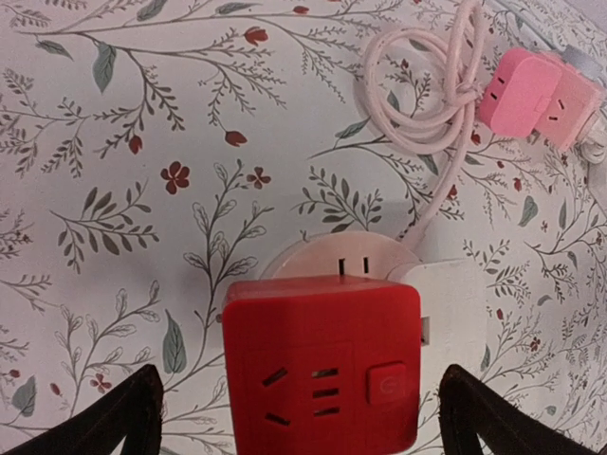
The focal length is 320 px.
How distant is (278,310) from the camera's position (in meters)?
0.08

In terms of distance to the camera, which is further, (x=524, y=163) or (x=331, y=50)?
(x=524, y=163)

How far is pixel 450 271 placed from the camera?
0.474 feet

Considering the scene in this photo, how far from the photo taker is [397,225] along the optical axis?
0.627 feet

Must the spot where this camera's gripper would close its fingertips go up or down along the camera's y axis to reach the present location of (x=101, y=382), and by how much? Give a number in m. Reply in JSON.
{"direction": "down", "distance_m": 0.036}

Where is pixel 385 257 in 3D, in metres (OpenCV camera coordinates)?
(0.042, 0.017, 0.156)

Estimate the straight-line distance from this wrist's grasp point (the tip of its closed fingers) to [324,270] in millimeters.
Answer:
64

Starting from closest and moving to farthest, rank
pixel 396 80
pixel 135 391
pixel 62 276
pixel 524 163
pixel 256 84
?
pixel 135 391 < pixel 62 276 < pixel 256 84 < pixel 396 80 < pixel 524 163

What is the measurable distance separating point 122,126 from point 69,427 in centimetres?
15.6

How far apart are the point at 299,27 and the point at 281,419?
0.22 meters

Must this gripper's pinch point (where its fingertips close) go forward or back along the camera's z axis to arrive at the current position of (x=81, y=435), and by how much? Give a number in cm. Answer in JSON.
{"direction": "back", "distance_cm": 4.2}

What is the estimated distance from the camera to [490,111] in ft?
0.61

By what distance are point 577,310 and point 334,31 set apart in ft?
1.10

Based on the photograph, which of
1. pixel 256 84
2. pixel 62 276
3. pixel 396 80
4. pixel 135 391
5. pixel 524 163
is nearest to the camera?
pixel 135 391

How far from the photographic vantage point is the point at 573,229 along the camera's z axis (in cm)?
24.0

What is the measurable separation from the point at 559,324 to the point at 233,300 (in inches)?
11.86

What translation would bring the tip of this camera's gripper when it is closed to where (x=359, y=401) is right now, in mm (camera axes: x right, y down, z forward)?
(17, 0, -8)

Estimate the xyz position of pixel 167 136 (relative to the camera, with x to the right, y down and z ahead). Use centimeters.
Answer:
(-7.4, -4.8, 16.5)

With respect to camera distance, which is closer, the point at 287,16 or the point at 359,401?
the point at 359,401

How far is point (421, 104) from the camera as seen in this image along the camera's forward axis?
0.21 m

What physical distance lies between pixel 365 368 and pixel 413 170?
14.6 centimetres

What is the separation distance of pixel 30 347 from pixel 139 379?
0.405 feet

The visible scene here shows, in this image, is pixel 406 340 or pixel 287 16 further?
pixel 287 16

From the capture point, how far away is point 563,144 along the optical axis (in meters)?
0.19

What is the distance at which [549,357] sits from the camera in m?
0.22

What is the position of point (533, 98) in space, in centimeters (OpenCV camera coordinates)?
(16.4, -8.8, 17.6)

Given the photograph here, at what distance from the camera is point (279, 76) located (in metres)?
0.18
